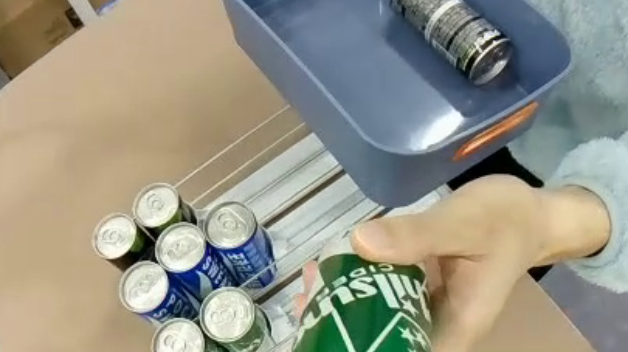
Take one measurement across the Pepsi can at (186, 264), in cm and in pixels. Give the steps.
Physical size ≈ 4.6 cm
Edge pixels: (171, 275), (211, 248)
Apparent size = √((211 − 171)² + (275 − 248)²) = 48 px
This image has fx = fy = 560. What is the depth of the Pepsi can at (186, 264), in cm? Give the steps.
Distance = focal length × physical size ÷ apparent size = 560 × 4.6 ÷ 48 = 53.7 cm
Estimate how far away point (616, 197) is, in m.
0.29
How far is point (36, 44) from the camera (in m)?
1.83
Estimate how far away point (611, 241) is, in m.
0.29
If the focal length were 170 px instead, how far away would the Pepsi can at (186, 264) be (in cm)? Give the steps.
Distance = focal length × physical size ÷ apparent size = 170 × 4.6 ÷ 48 = 16.3 cm
